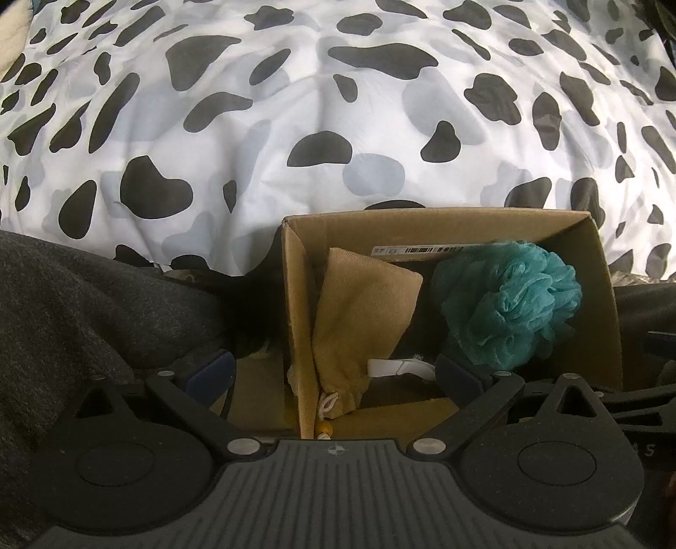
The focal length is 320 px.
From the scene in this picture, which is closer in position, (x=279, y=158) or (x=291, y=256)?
(x=291, y=256)

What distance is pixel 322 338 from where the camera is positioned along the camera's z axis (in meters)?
0.217

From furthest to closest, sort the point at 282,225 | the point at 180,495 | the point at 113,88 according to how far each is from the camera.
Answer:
the point at 113,88, the point at 282,225, the point at 180,495

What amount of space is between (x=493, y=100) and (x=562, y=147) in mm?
93

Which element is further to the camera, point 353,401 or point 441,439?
point 353,401

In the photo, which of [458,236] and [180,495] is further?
[458,236]

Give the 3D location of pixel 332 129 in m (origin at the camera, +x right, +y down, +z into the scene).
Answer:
(-0.003, -0.123, 0.232)

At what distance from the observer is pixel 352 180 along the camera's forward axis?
0.240 metres

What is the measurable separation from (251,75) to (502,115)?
237mm

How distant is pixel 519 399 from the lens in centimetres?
8.0

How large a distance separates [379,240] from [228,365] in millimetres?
148

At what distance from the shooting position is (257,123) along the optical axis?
21.7cm

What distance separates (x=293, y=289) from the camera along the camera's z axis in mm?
191

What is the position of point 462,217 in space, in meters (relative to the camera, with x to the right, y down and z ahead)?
(0.089, -0.046, 0.206)

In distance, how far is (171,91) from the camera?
231mm

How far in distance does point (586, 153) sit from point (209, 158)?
1.242 feet

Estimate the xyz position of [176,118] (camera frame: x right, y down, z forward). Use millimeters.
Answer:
(-136, -139, 217)

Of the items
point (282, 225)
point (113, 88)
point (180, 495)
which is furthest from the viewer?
point (113, 88)

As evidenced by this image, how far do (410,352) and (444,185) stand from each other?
0.154m

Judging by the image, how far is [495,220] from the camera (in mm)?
212

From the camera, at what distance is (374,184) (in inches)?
9.52

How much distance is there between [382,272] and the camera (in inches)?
8.97

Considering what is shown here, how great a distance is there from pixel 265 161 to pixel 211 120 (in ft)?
0.191
